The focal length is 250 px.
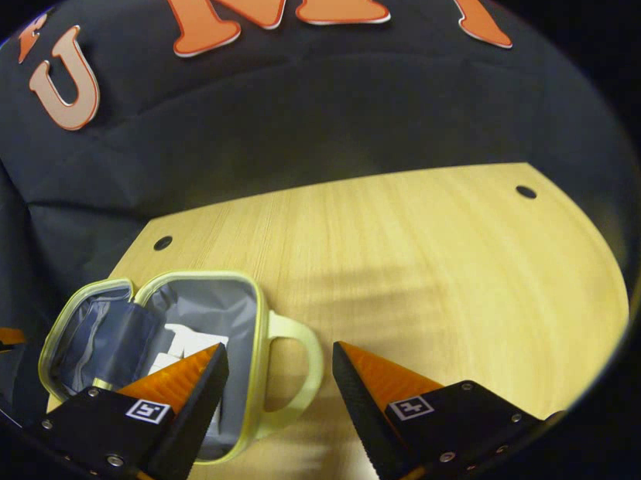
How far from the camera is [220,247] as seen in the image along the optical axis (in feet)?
1.383

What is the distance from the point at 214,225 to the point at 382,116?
16.28 inches

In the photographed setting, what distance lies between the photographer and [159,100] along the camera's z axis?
306 mm

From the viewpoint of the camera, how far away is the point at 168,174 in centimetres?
44.3

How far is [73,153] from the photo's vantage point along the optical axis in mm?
287

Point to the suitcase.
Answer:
[194,326]

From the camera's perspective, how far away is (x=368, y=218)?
41.2 centimetres

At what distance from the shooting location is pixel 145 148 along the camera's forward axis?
0.380 m

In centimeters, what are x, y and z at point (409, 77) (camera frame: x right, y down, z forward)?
(17.3, -31.1, 32.0)

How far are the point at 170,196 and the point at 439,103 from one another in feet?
1.999

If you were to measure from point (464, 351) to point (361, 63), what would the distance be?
1.548 feet

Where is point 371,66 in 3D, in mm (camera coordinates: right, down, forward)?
(103, -319, 305)

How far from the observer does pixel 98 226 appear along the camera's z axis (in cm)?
40.3

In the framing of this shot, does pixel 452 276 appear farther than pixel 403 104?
No

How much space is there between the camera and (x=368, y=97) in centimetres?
35.7

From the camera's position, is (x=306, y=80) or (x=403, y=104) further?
(x=403, y=104)

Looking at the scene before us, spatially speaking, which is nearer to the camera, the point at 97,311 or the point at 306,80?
the point at 97,311

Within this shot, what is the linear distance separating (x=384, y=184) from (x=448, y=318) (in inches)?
12.69
